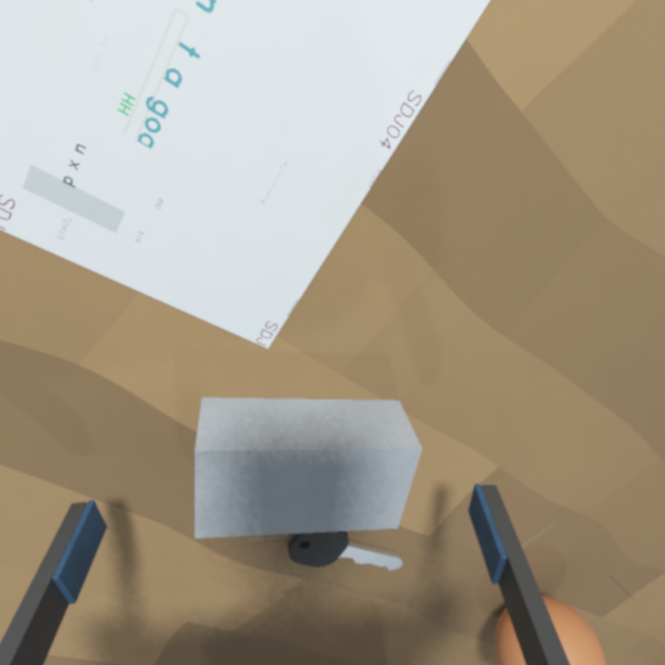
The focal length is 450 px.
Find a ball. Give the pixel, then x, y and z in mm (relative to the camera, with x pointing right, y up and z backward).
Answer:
(569,632), at (89, -112, -169)

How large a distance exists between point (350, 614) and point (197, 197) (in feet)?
0.554

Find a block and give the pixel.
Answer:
(301, 465)

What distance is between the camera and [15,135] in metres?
0.083

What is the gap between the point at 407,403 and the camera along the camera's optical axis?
0.131m

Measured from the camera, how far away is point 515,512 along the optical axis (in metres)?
0.166

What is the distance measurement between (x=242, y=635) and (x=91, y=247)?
0.158 m

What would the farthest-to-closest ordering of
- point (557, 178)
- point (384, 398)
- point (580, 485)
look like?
point (580, 485)
point (384, 398)
point (557, 178)

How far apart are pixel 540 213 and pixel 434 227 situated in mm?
27

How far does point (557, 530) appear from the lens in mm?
176

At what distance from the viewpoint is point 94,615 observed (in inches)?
6.06

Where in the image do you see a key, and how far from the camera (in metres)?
[336, 548], 0.154 metres

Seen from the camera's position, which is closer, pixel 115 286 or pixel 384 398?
pixel 115 286

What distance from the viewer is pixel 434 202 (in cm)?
10.3

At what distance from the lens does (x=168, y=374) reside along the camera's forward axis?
113mm

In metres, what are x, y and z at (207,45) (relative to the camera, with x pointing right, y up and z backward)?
(-0.023, 0.052, -0.082)

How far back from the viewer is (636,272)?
4.82 inches

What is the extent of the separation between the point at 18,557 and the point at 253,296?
0.111 m

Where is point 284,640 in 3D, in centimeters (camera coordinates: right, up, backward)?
(-1.9, -12.4, -18.1)
